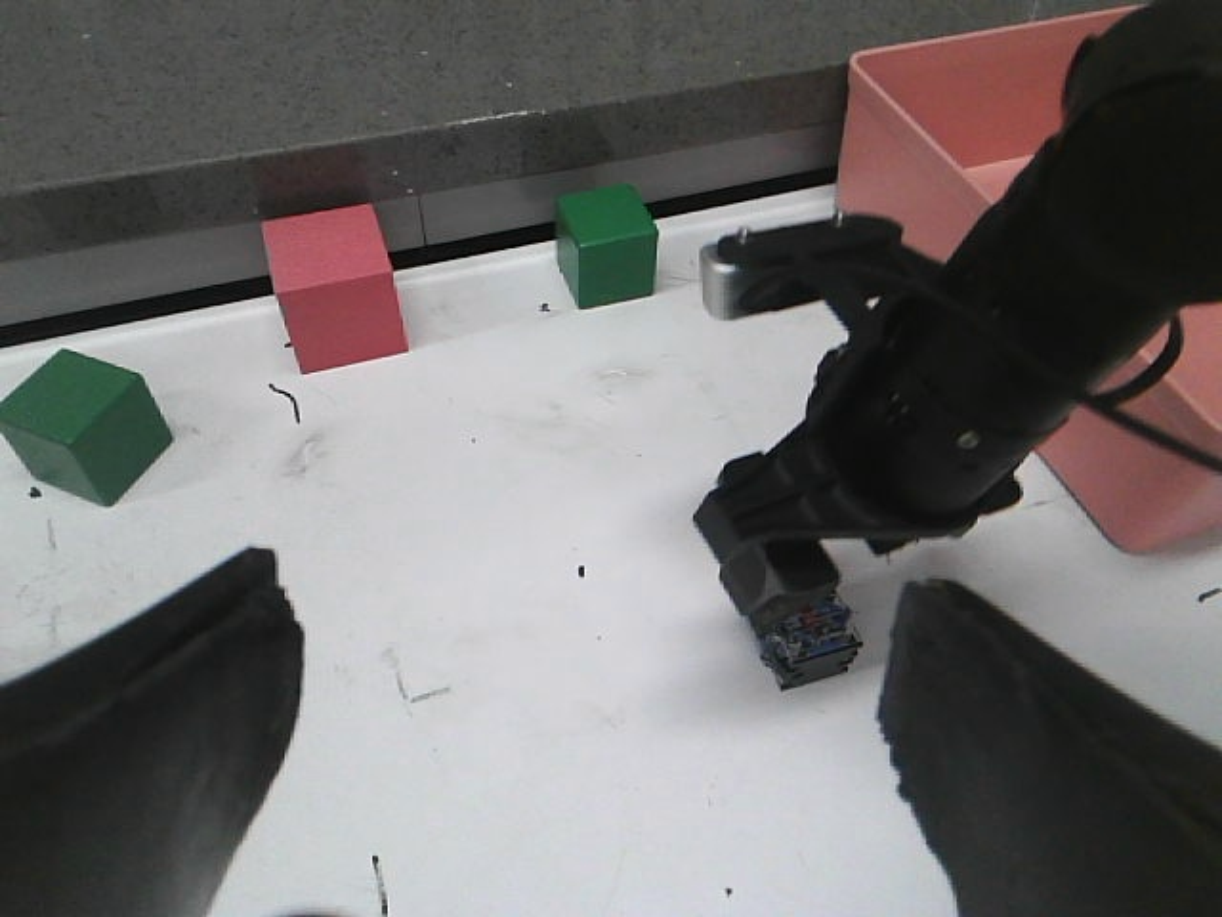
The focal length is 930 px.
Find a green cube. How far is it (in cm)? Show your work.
Location: (83, 421)
Edges: (35, 474), (136, 373)
Apparent size = sqrt((136 - 35)**2 + (474 - 373)**2) = 143 px
True size ~ 7.1 cm
Distance = focal length * true size / apparent size = 930 * 7.1 / 143 = 46.2 cm
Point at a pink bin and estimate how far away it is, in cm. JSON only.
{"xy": [948, 113], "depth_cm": 60.6}
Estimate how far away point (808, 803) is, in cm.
37.4
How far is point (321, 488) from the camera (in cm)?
46.8
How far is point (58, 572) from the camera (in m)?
0.434
